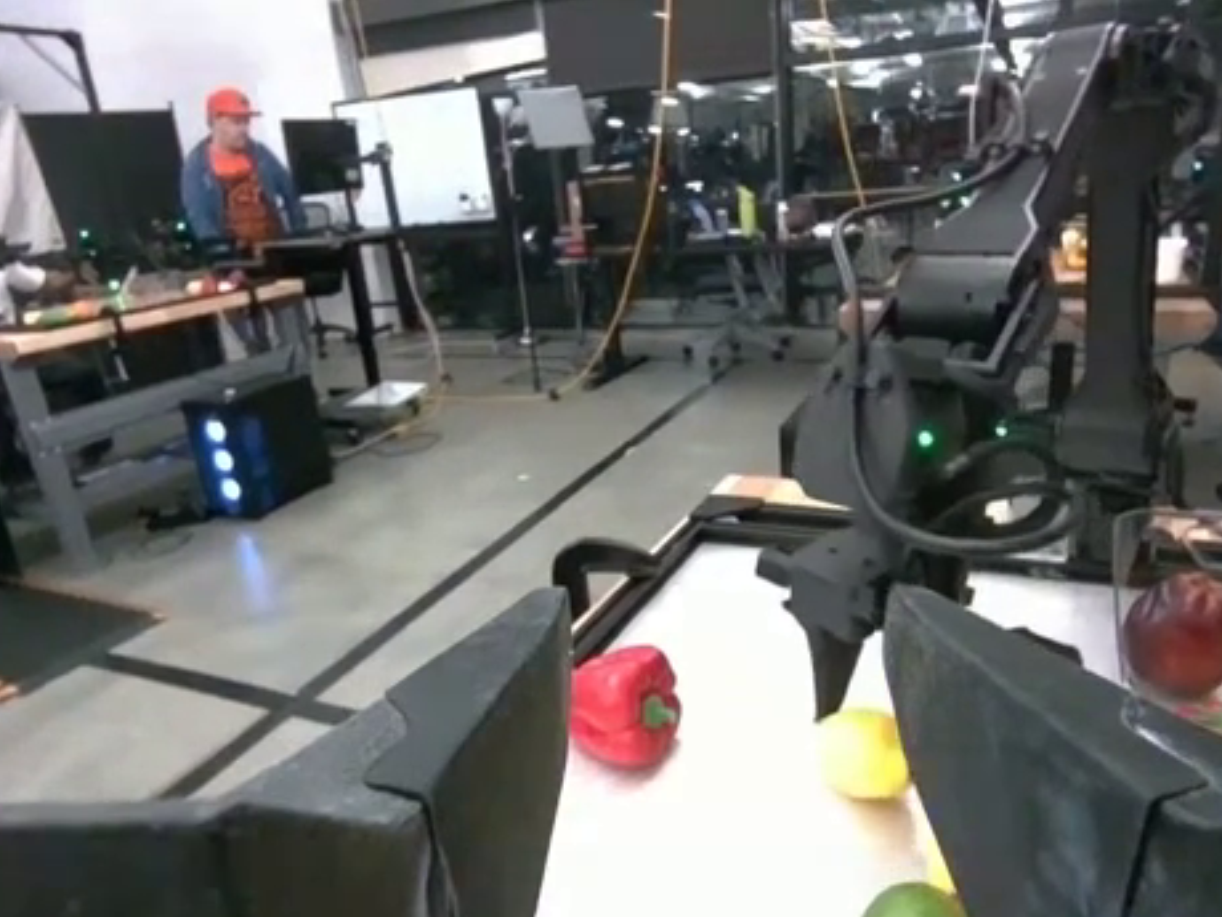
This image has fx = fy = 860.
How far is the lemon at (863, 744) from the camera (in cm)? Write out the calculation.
Actual size ≈ 5.2 cm
Edges: (863, 708), (863, 801)
Size in pixels = 801 - 708 = 93 px
Depth = focal length × actual size / size in pixels = 860 × 5.2 / 93 = 48.1 cm
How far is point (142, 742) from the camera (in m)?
1.97
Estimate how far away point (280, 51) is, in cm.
469.1
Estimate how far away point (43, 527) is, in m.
3.34
